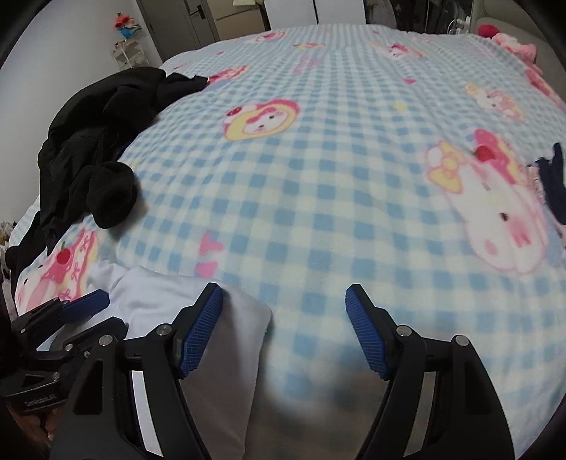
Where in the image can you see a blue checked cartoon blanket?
(336,159)

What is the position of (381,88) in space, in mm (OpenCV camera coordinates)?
(160, -227, 265)

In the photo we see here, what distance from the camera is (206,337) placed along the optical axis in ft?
0.292

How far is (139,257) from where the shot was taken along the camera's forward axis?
0.170m

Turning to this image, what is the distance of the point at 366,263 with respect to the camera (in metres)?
0.132

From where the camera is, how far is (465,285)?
0.331ft

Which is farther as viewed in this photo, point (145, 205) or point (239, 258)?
point (145, 205)

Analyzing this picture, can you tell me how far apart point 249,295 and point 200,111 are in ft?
1.136

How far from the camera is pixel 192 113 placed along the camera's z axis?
1.087ft

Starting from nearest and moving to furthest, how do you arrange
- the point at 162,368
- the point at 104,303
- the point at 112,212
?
the point at 162,368
the point at 104,303
the point at 112,212

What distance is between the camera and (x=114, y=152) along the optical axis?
0.312 metres

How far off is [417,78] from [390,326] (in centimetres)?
46.4

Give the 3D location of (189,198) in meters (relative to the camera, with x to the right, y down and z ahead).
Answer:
(-0.089, -0.031, 0.195)

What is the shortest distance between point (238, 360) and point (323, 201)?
123 mm

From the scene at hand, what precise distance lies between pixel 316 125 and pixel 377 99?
12.0 cm

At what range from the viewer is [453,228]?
4.99 inches

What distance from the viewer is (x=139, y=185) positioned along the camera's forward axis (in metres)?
0.230

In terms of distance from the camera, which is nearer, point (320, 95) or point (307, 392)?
point (307, 392)
